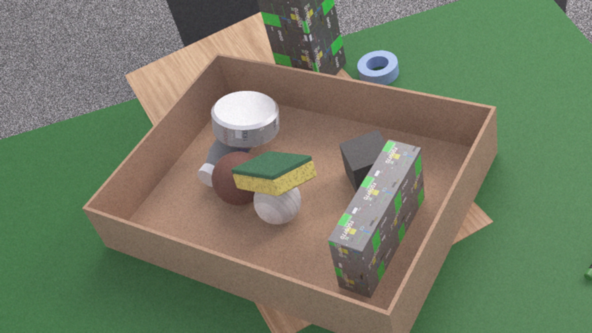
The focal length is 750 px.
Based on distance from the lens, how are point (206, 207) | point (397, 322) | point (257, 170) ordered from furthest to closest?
point (206, 207) > point (257, 170) > point (397, 322)

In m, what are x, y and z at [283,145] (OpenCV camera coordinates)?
(-0.017, -0.029, 1.002)

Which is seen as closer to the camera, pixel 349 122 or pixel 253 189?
pixel 253 189

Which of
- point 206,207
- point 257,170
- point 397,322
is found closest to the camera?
point 397,322

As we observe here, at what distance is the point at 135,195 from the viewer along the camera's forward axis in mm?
966

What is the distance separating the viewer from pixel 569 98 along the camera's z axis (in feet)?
3.143

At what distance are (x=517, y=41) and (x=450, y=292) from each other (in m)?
0.429

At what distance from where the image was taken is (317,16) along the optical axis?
1.000m

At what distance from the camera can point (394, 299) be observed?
71.7 cm

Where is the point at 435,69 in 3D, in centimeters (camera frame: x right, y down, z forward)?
(19.5, -13.6, 105.1)

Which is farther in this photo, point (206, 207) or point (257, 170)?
point (206, 207)

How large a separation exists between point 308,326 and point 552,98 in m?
0.438

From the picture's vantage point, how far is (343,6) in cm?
280.5

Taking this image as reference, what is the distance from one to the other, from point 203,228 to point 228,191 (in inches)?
2.54

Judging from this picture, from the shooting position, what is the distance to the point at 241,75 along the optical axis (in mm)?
1057

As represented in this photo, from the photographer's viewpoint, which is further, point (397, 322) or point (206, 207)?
point (206, 207)

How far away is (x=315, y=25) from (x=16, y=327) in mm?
532

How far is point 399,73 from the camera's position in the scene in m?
1.061

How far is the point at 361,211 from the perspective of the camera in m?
0.782

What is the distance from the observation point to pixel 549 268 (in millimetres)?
793

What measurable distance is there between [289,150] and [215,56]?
0.178m

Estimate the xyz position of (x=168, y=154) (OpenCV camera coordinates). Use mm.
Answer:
(-170, -16, 1005)

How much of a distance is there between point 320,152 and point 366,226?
229mm
